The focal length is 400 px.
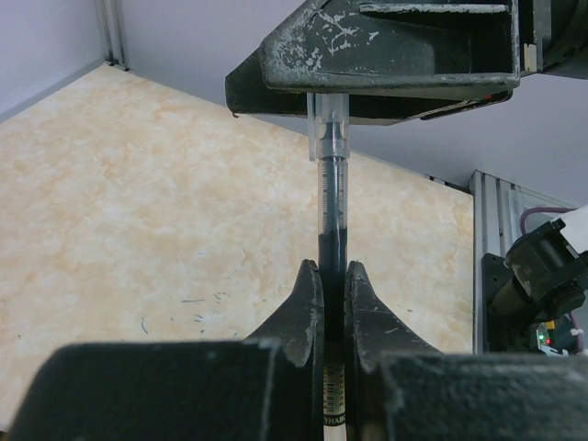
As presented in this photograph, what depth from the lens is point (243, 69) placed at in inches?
5.37

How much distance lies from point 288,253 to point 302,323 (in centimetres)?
43.6

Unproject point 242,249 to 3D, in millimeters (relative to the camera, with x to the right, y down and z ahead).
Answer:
(-64, 37, 515)

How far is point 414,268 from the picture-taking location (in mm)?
539

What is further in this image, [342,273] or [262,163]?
[262,163]

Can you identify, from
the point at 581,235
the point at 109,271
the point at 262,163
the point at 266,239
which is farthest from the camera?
the point at 262,163

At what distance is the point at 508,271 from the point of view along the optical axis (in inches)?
21.63

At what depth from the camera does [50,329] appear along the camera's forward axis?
0.414 metres

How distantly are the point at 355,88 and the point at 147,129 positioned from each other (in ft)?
1.946

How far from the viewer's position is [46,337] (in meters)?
0.408

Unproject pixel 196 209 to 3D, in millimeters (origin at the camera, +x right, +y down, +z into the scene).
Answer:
(-129, -15, 550)

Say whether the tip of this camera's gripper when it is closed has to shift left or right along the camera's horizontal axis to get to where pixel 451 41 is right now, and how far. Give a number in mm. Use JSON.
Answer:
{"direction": "right", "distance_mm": 35}

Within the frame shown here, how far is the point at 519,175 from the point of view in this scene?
2.274ft

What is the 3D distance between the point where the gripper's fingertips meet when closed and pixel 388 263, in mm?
409

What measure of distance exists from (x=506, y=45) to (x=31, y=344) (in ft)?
1.499

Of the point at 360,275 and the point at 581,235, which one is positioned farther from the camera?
the point at 581,235

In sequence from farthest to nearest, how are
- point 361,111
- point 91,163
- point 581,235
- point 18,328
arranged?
point 91,163 > point 18,328 > point 581,235 > point 361,111

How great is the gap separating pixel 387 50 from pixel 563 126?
2.149 ft

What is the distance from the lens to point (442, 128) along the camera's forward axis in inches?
27.09

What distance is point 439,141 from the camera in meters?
0.705

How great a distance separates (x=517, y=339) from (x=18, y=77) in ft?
2.644

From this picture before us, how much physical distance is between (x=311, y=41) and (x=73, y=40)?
75.9 cm

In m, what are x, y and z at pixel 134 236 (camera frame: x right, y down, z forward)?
(-0.191, 0.019, 0.503)

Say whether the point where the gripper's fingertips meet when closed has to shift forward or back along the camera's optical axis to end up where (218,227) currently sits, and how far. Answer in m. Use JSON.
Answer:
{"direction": "forward", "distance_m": 0.386}

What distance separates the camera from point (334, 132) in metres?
0.124

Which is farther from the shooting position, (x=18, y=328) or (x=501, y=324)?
(x=501, y=324)

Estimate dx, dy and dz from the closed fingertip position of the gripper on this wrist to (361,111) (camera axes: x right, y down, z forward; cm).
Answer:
(1.1, -6.4, 1.2)
